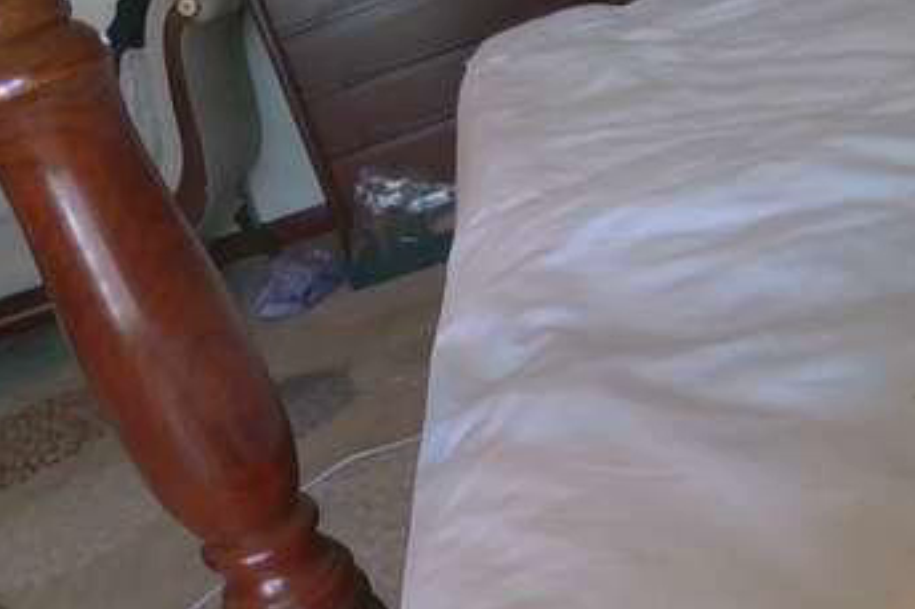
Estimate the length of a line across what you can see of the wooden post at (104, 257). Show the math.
Actual size: about 8.2 cm
Opposite edges: (46, 289), (182, 216)
Apparent size = sqrt((182 - 46)^2 + (289 - 216)^2) = 154 px
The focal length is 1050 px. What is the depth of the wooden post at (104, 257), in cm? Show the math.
Distance from the camera = focal length * actual size / apparent size = 1050 * 8.2 / 154 = 55.9 cm
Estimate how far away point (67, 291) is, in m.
0.557
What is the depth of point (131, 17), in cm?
293.6
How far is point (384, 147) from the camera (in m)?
3.047
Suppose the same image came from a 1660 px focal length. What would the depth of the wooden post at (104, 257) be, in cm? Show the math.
Distance from the camera = focal length * actual size / apparent size = 1660 * 8.2 / 154 = 88.4 cm
